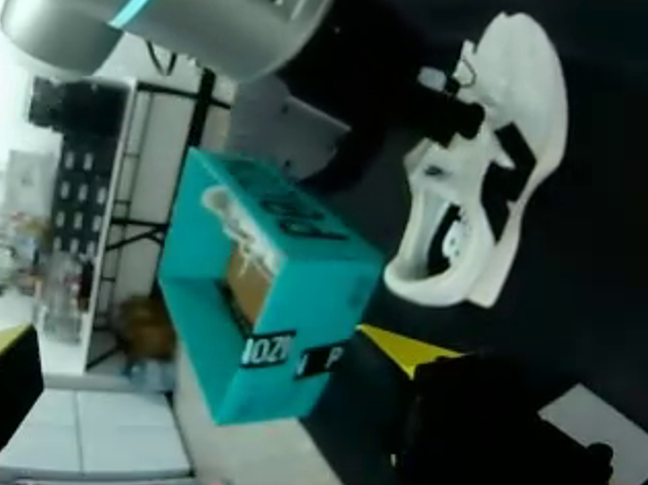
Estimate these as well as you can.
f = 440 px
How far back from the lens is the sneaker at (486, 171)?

It's about 36.0 cm away.

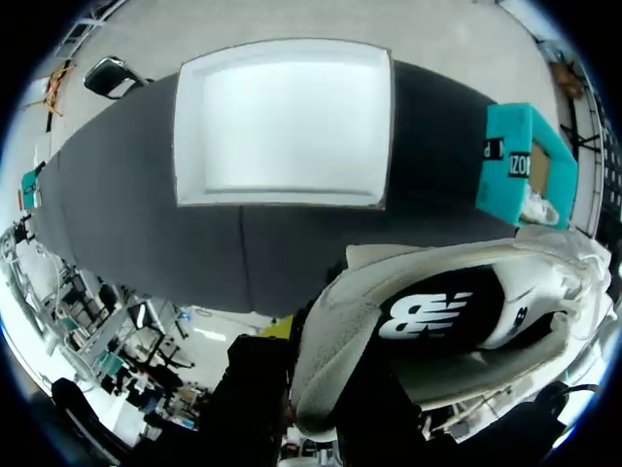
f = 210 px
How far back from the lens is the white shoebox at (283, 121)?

It's about 35.5 cm away.

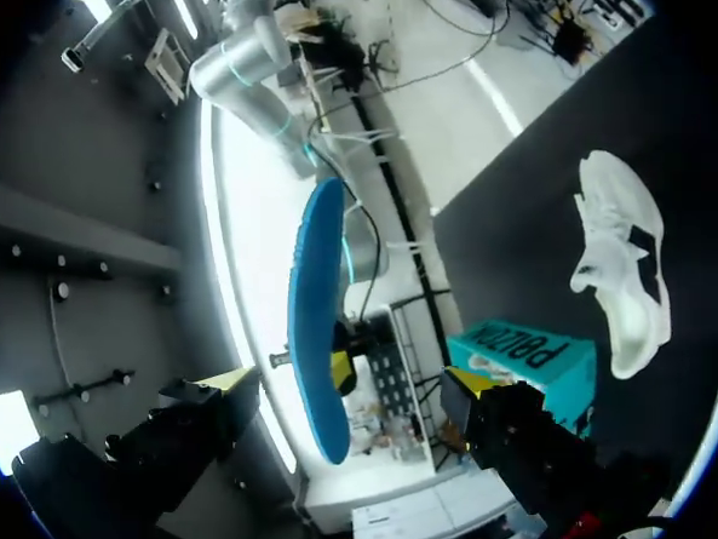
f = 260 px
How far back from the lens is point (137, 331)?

It's about 181.5 cm away.

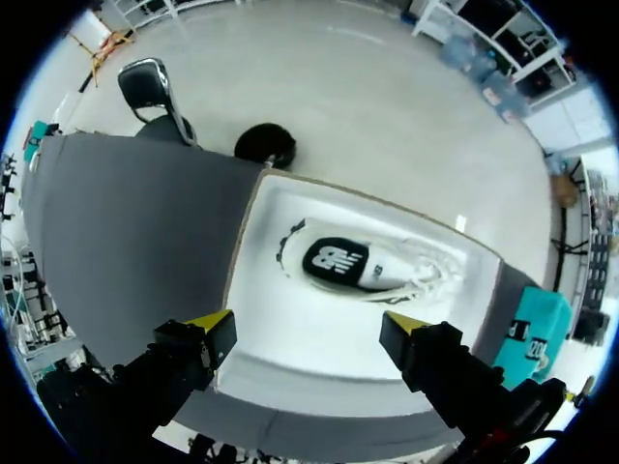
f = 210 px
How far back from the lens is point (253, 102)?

It's about 104.2 cm away.

